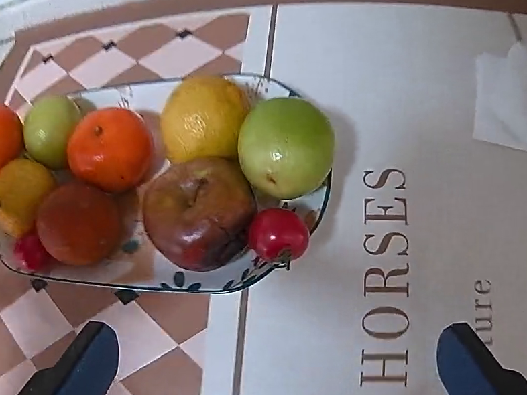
[request] If the white tissue at (507, 98) and the yellow lemon at (206, 118) traded places, would the yellow lemon at (206, 118) end up to the left or right of the white tissue at (507, 98)?
[reply] right
[request] Which way could the white tissue at (507, 98) slide in the image and risk hitting the bruised red apple at (200, 213), right or left?
[reply] left
